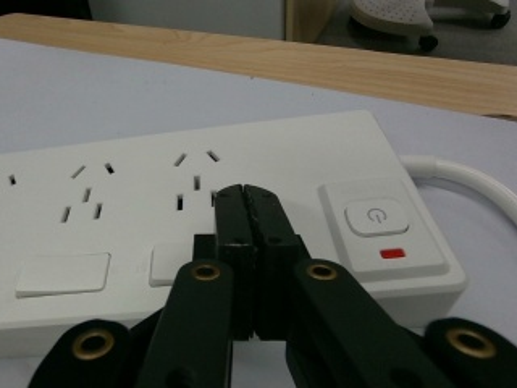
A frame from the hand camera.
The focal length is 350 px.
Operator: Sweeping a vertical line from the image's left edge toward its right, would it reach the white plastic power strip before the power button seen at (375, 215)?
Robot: yes
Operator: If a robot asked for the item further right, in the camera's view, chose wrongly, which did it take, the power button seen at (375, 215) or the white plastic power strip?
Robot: the white plastic power strip
